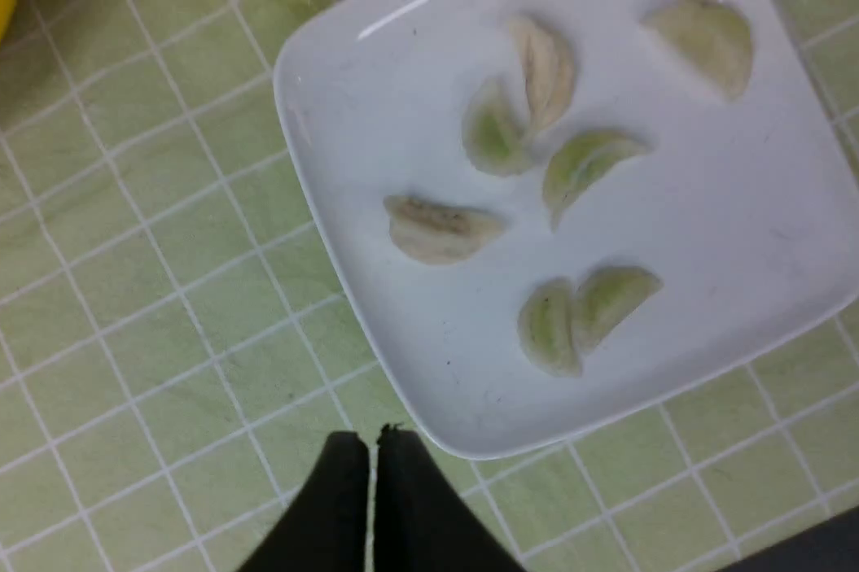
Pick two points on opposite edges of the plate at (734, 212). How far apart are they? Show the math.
Physical size ~ 23.9 cm
Edge pixels: (337, 273), (802, 69)
Size in the image = sqrt((802 - 337)**2 + (273 - 69)**2) = 508 px
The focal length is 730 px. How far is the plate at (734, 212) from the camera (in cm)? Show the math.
Depth = focal length * physical size / size in the image = 730 * 23.9 / 508 = 34.3 cm
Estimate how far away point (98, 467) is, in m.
0.38
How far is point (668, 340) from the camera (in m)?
0.36
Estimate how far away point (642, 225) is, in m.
0.36
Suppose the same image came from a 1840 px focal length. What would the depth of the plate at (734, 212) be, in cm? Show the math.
Depth = focal length * physical size / size in the image = 1840 * 23.9 / 508 = 86.6 cm
